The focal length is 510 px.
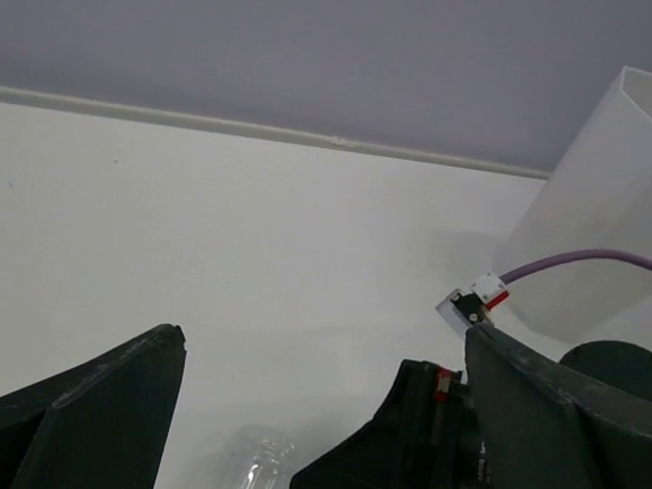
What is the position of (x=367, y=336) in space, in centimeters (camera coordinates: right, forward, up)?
(4.5, 54.5, -9.9)

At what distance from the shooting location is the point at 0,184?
0.520 metres

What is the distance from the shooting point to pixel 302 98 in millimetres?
744

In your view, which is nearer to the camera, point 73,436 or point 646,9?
point 73,436

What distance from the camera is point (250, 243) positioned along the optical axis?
577 millimetres

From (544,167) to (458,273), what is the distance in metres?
0.423

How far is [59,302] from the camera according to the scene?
0.454 m

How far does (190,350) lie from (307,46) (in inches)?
16.97

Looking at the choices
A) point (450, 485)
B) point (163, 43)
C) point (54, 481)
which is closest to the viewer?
point (54, 481)

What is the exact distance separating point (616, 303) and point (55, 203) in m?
0.627

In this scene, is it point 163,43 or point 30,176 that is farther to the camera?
point 163,43

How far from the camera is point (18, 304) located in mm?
440

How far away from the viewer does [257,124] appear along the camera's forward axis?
29.68 inches

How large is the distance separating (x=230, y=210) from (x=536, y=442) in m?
0.535

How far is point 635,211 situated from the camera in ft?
1.606

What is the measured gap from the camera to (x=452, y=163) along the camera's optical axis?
867 mm

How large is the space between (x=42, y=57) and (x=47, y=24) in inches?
1.77

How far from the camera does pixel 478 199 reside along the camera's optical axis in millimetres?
803

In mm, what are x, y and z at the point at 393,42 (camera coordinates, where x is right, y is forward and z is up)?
(92, 705, 274)

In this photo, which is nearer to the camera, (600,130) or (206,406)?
(206,406)

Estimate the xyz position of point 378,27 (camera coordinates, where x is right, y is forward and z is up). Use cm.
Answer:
(6.9, 68.4, 28.4)

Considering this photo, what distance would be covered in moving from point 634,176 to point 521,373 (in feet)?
1.531

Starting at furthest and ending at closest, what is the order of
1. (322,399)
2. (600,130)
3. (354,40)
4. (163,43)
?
(354,40), (163,43), (600,130), (322,399)
